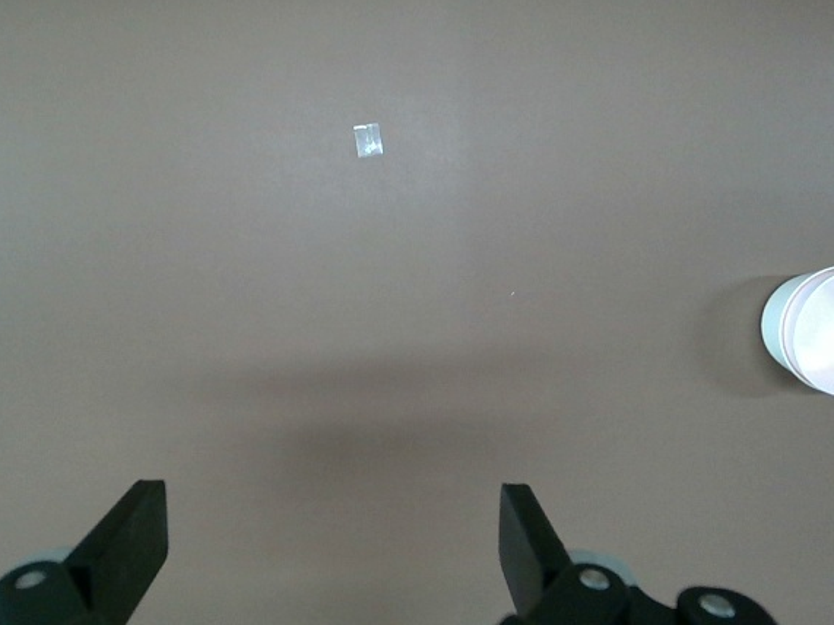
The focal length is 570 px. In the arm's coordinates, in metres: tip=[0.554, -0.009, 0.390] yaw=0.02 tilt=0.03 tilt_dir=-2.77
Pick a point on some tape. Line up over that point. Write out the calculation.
Tape: pixel (367, 142)
Going straight down, the gripper lands at: (372, 304)
Offset right in the picture ~ -0.003 m
Offset up in the picture ~ 0.157 m
Picture right, in the arm's axes = (cos(yaw), sin(yaw)) = (cos(0.02), sin(0.02)) = (1.000, 0.020)
Picture up, in the arm's axes = (-sin(yaw), cos(yaw)) = (-0.020, 1.000)
Move = offset right * picture right + offset up * picture up = -0.003 * (1.000, 0.020) + 0.157 * (-0.020, 1.000) = (-0.006, 0.157) m
Target = tip + move = (0.554, -0.009) + (-0.006, 0.157) = (0.548, 0.148) m
Length of the move = sqrt((-0.006)**2 + 0.157**2) = 0.157 m
Lined up to begin with (within 0.02 m)? 0.157 >= 0.02, so no
